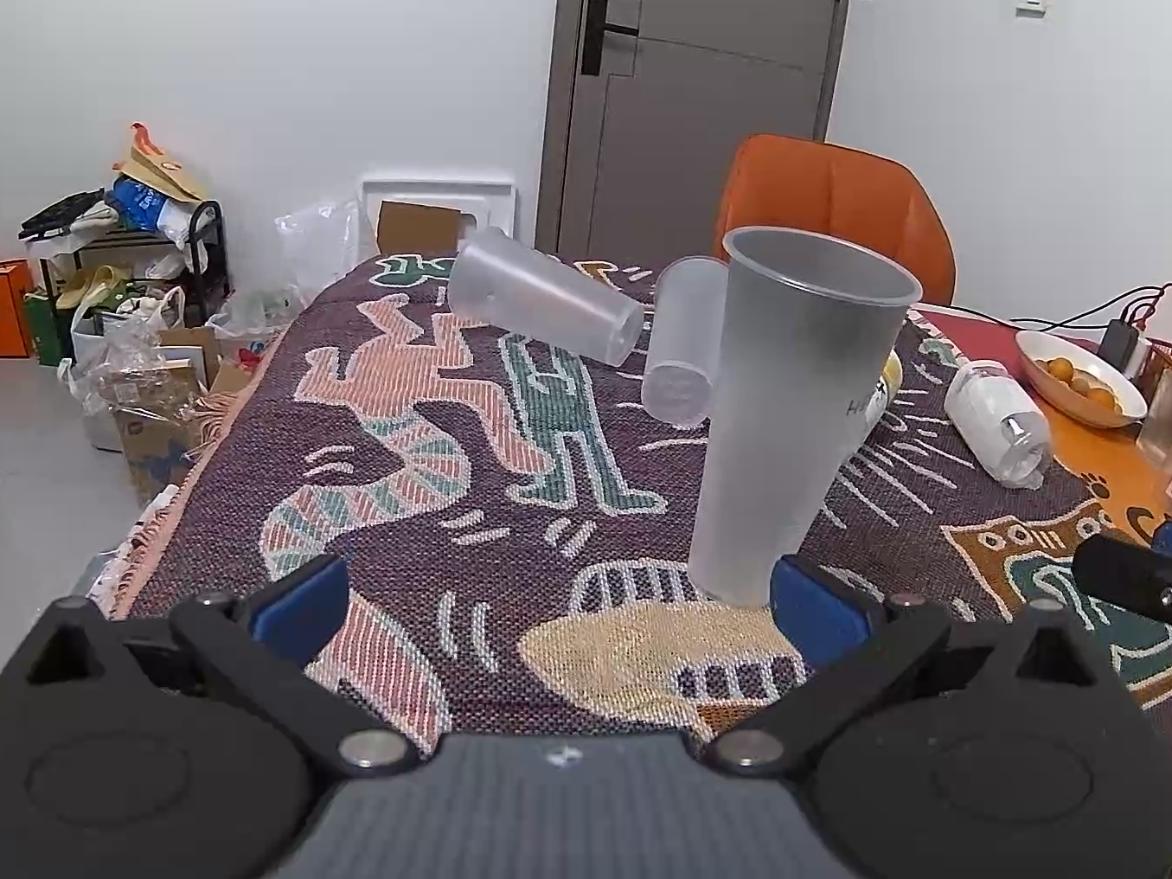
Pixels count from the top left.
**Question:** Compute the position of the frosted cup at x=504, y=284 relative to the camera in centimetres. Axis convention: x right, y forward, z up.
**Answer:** [-4.6, 50.6, 9.9]

